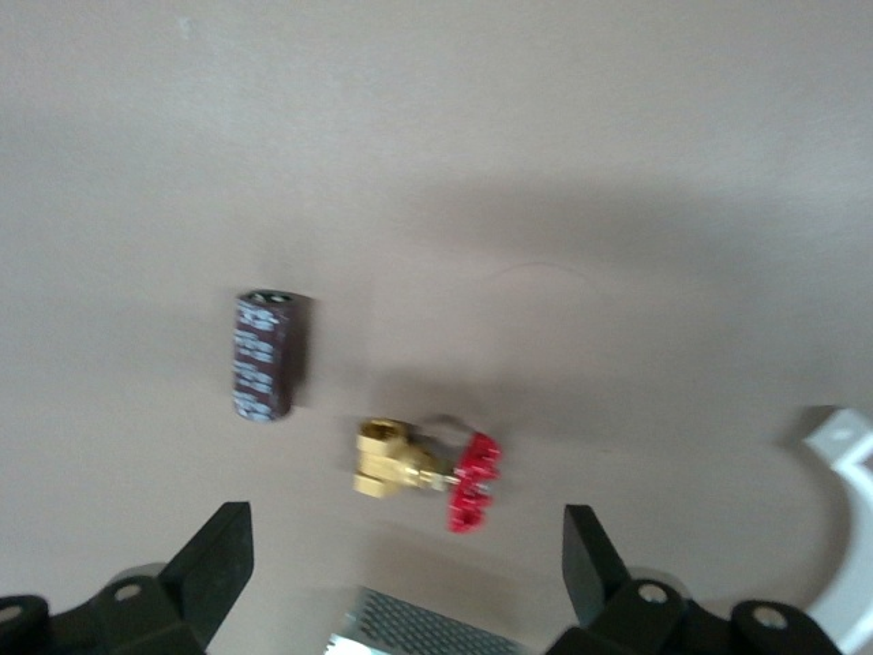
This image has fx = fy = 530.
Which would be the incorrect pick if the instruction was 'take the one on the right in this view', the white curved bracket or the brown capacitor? the brown capacitor
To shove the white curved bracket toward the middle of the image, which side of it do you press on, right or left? right
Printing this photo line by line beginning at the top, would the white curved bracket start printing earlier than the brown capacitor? no
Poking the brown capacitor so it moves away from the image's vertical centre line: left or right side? right
